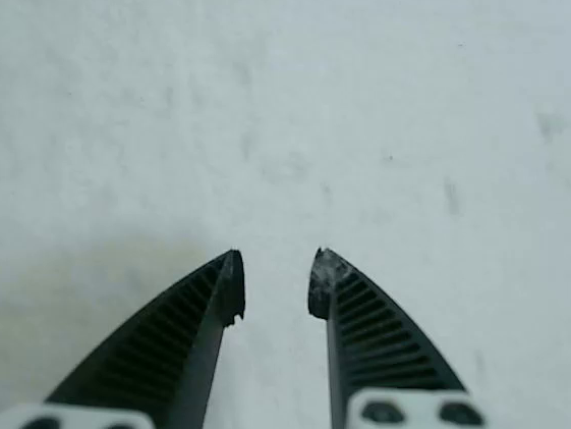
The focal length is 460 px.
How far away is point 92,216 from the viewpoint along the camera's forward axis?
0.542 feet

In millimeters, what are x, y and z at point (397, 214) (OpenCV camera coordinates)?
(50, 0, 205)

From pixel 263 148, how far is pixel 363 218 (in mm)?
53

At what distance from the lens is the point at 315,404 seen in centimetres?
17.5

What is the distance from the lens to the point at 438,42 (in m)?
0.243

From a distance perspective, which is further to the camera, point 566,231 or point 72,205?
point 566,231

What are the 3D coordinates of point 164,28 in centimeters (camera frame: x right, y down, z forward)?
(-5.1, -7.8, 19.3)

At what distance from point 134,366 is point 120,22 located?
0.145m

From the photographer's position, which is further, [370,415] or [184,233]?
[184,233]

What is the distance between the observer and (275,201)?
18.7cm

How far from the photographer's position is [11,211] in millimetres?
157

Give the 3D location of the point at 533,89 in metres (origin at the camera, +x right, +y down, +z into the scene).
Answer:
(0.139, -0.070, 0.260)

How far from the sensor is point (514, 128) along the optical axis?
24.6 centimetres

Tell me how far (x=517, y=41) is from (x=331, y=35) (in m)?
0.122

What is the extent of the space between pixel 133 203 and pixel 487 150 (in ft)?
0.568

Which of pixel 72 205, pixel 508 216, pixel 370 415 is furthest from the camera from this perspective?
pixel 508 216

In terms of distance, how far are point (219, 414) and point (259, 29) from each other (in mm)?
158

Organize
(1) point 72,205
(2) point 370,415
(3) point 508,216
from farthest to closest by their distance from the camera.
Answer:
1. (3) point 508,216
2. (1) point 72,205
3. (2) point 370,415

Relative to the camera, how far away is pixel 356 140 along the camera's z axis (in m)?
0.207

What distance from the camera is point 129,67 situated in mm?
184

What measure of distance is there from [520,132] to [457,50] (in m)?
0.055

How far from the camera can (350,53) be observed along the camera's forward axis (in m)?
0.219
